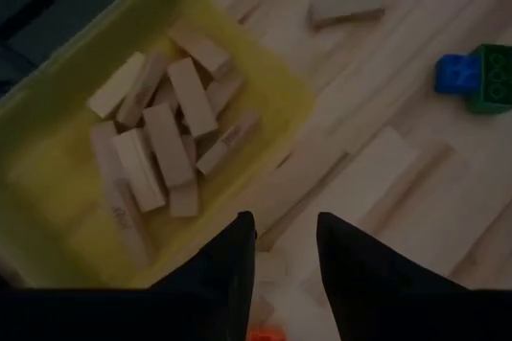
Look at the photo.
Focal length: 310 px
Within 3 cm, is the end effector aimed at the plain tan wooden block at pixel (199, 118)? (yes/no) no
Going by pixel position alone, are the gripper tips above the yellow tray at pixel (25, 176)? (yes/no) No.
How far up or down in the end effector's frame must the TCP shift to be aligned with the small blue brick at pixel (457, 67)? You'd move 5.2 cm up.
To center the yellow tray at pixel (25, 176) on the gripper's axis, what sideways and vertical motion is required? The gripper should go 24.0 cm left and 4.8 cm down.
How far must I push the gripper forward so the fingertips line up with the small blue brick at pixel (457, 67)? About 22.2 cm.
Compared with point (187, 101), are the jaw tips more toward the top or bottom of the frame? The jaw tips are closer to the bottom edge than point (187, 101).
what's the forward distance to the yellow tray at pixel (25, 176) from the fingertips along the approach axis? I'd say 18.3 cm.
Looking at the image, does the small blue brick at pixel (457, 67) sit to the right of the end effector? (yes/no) yes
